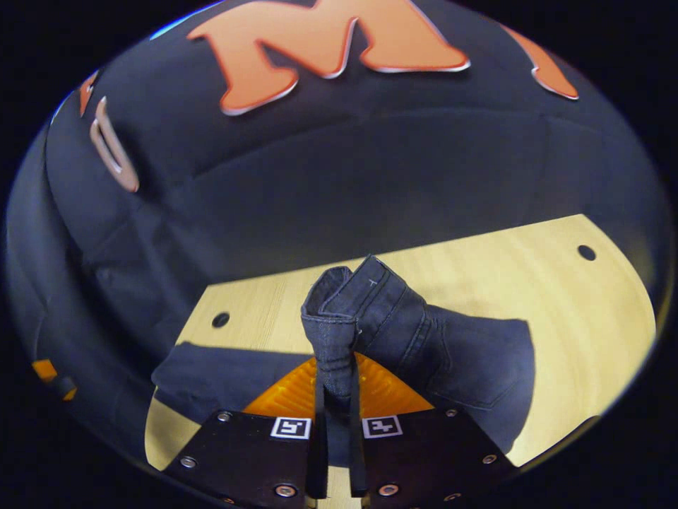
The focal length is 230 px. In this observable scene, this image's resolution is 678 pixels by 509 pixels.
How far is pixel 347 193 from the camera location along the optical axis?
0.41 m

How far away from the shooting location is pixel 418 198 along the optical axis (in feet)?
1.34

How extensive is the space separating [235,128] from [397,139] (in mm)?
276

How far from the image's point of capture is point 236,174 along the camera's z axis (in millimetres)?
372

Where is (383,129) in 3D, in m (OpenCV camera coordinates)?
(0.075, -0.234, 0.314)

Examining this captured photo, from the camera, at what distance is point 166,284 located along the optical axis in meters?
0.52

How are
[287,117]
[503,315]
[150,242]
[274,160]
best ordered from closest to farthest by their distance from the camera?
[503,315] → [287,117] → [274,160] → [150,242]

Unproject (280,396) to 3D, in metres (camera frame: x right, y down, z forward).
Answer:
(-0.026, 0.071, 0.079)

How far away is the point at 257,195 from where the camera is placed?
0.41 m

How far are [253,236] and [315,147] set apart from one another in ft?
0.85

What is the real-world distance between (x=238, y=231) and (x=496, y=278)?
1.695ft

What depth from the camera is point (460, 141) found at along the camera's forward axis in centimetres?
31.7

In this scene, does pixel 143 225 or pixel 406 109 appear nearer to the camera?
pixel 406 109

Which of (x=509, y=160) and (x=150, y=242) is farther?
(x=150, y=242)

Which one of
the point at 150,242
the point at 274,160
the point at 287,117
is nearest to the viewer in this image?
the point at 287,117

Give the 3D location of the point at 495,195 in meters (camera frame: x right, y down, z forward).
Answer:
(0.344, -0.149, 0.395)

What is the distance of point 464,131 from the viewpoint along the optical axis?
29.8 cm

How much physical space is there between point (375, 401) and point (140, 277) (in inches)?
28.38

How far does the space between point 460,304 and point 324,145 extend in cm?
35.3

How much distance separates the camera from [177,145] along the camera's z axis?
0.984 feet

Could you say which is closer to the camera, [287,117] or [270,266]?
[287,117]

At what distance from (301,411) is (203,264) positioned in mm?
584

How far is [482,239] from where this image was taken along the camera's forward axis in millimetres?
384
